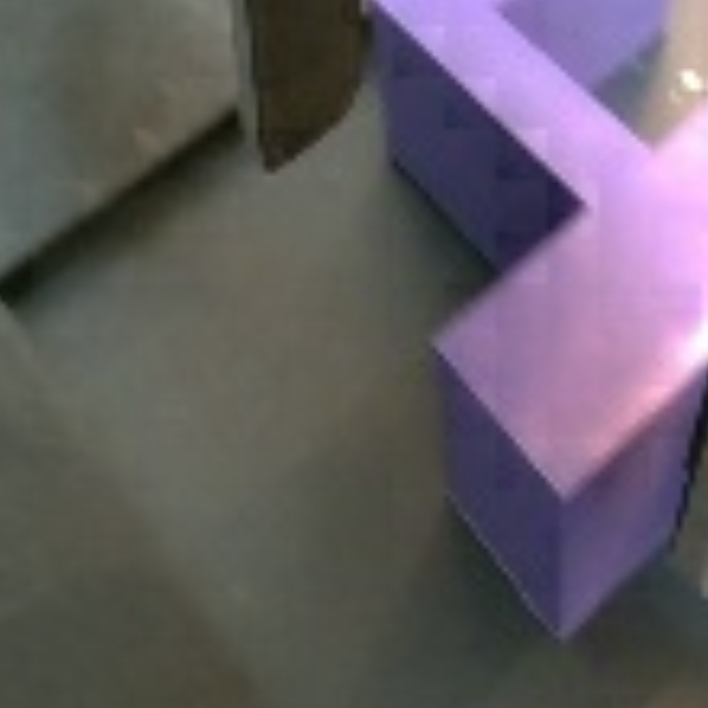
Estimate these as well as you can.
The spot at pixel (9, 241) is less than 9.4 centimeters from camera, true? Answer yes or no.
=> No
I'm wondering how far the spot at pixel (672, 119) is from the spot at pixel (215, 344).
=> Roughly 105 millimeters
